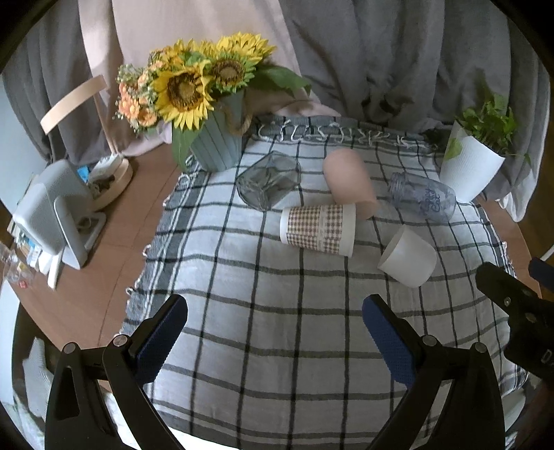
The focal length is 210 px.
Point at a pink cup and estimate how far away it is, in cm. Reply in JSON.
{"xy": [345, 172], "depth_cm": 30.0}
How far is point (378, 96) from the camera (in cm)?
37.0
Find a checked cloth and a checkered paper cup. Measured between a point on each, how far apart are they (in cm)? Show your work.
Checked cloth: pixel (276, 361), depth ~ 21.2 cm
Checkered paper cup: pixel (325, 228), depth ~ 24.7 cm
Offset in the image plane ~ 16.2 cm
Depth offset = 24.7 - 21.2 = 3.5 cm
Total distance = sqrt(offset in the image plane**2 + depth offset**2) = sqrt(16.2**2 + 3.5**2) = 16.6 cm
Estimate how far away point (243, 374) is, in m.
0.204
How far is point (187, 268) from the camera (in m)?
0.286
